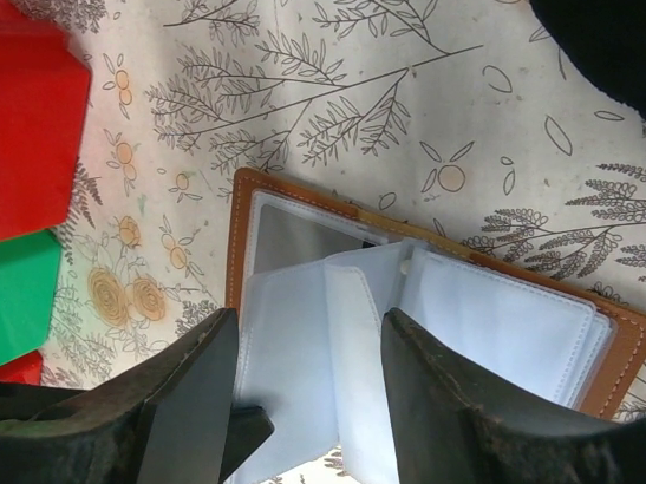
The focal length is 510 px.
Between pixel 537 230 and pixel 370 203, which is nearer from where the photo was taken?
pixel 537 230

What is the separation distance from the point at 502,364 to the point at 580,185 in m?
0.065

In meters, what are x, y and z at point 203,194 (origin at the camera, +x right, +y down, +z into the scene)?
(-0.056, -0.022, 0.239)

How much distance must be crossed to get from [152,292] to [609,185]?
0.228 meters

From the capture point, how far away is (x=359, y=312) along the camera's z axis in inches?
6.61

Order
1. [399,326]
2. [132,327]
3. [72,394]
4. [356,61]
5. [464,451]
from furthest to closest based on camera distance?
[132,327], [356,61], [72,394], [399,326], [464,451]

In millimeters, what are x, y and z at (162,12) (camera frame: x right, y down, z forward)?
(-70, -99, 222)

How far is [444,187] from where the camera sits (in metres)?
0.175

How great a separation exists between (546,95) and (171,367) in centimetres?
12.7

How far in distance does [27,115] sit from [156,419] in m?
0.224

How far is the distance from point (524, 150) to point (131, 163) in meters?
0.191

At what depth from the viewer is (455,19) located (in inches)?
6.22

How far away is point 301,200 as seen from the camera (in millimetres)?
207

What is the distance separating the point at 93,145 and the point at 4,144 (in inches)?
1.76

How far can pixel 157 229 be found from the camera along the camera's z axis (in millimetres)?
266

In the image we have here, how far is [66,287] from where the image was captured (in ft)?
1.103

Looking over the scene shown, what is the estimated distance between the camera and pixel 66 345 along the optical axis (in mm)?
361

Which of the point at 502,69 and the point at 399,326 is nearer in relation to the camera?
the point at 399,326

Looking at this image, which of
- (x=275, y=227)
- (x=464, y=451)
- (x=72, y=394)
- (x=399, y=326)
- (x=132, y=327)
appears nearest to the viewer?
(x=464, y=451)

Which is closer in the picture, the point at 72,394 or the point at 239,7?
the point at 72,394

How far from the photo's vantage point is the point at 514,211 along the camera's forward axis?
16.4 centimetres

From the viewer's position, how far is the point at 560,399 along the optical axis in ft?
0.550

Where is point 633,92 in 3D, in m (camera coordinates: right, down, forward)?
(0.070, -0.034, 0.117)
